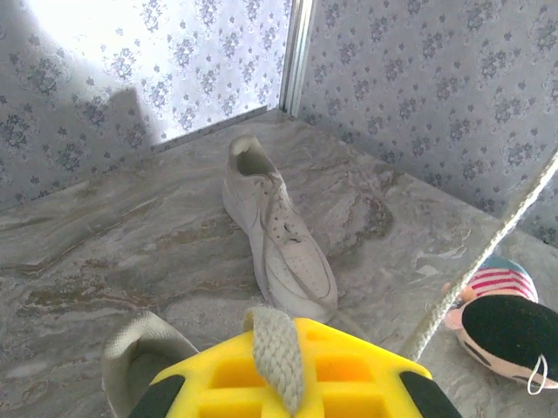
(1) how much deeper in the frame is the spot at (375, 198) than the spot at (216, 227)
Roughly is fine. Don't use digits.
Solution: Four inches.
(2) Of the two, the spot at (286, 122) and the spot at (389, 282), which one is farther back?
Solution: The spot at (286, 122).
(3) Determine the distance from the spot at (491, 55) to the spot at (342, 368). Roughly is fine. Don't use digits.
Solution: Twenty-eight inches.
